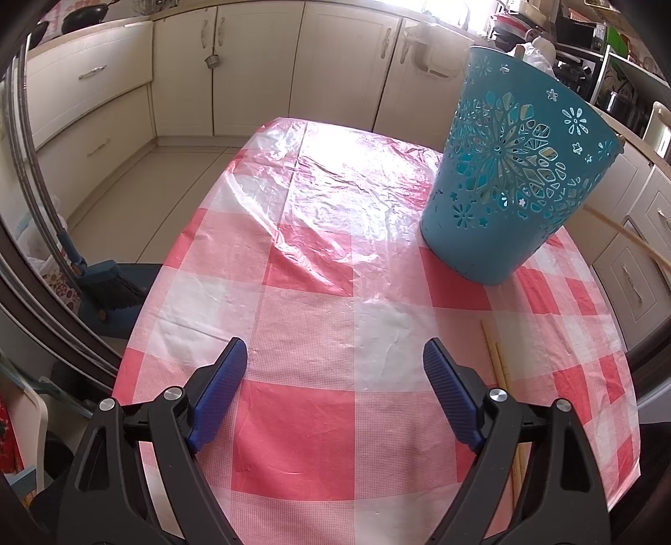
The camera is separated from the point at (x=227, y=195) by 19.0 cm.
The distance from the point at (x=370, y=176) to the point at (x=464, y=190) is 12.2 cm.
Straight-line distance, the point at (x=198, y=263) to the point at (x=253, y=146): 17.1 cm.
